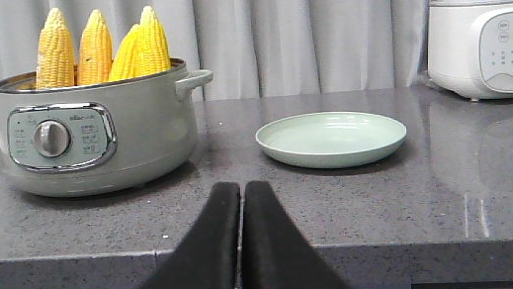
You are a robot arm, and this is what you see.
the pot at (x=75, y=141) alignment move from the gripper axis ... 17.4 cm left, then 16.3 cm down
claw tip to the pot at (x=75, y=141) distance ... 44.1 cm
